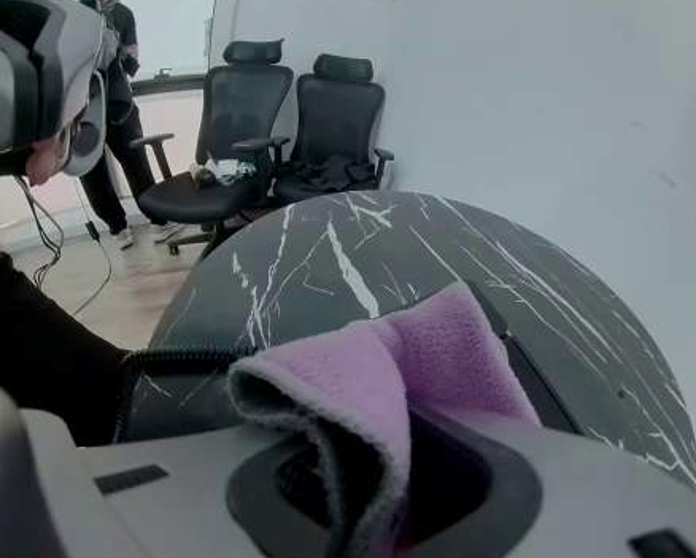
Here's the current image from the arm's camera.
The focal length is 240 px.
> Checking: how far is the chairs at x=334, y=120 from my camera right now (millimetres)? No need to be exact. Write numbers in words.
one thousand two hundred forty-seven millimetres
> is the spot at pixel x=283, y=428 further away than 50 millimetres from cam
yes
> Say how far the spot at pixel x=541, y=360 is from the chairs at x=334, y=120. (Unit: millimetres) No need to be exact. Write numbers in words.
one thousand four hundred seventy-six millimetres
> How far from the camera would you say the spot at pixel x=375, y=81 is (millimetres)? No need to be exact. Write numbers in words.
one thousand two hundred sixty-eight millimetres
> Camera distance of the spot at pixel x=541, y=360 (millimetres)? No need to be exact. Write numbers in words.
two hundred seventeen millimetres
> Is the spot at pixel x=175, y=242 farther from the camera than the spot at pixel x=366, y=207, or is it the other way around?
the spot at pixel x=175, y=242
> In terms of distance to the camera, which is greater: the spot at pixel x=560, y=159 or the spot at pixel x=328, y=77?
the spot at pixel x=328, y=77
